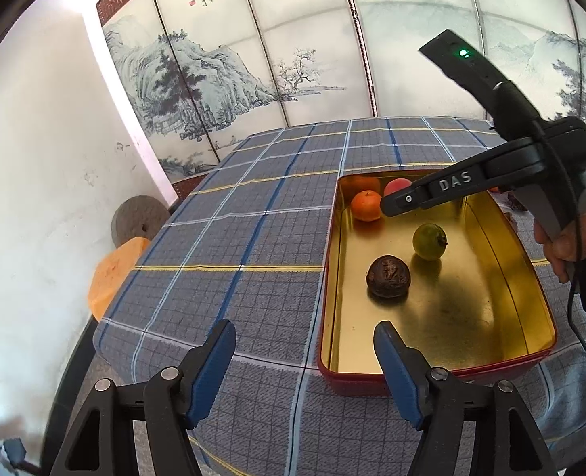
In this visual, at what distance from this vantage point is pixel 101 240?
1200 mm

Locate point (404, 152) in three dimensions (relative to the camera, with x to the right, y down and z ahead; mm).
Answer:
(208, -167, 419)

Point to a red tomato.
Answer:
(397, 185)

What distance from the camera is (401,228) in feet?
0.882

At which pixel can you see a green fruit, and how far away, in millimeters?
(430, 241), 207 millimeters

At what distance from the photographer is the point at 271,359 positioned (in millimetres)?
194

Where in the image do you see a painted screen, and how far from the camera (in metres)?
[262,66], 1.008 metres

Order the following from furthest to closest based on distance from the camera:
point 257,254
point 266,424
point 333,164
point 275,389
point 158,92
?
point 158,92 → point 333,164 → point 257,254 → point 275,389 → point 266,424

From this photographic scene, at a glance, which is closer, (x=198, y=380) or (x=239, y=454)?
(x=198, y=380)

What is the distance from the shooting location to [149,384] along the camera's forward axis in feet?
0.202

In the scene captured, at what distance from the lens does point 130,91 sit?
3.789 feet

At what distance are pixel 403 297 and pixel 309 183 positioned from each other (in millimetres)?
255

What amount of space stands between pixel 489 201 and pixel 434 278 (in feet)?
0.358

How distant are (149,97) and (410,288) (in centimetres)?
169.1

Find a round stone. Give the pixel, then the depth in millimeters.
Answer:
[139,221], 1395 millimeters

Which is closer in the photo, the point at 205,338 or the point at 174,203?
the point at 205,338

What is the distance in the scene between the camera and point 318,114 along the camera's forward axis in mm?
1056

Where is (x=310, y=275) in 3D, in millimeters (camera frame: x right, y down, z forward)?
(19, 39, 256)

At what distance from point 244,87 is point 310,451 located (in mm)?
1380

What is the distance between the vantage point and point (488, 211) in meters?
0.208

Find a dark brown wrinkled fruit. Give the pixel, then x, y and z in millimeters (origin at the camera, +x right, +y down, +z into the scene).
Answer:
[388,276], at (80, 32, 197)

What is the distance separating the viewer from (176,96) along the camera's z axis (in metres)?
1.173
